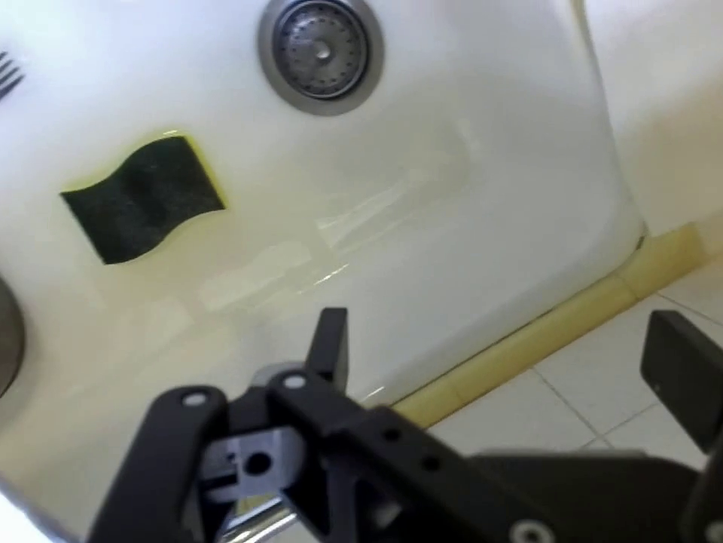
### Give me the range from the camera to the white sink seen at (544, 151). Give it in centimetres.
45.3 centimetres

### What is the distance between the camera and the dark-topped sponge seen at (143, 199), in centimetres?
48.0 centimetres

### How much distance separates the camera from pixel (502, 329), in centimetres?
42.1 centimetres

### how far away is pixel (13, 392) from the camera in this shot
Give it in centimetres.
52.7 centimetres

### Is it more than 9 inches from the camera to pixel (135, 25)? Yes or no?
yes

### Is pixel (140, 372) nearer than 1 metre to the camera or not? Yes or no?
yes

